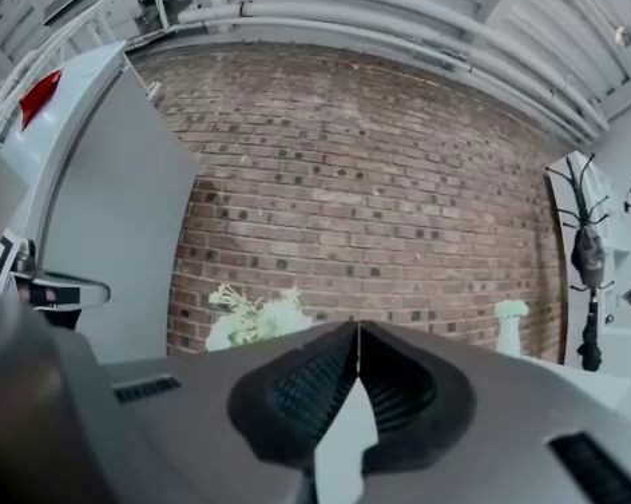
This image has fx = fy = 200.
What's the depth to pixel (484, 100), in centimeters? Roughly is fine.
87 cm

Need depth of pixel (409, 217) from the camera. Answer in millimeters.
797 mm

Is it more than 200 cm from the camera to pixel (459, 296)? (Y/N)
N

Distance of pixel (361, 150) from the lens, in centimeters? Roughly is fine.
83 cm

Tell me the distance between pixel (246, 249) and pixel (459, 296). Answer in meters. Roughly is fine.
0.93 m

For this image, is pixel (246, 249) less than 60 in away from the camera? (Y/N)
Y

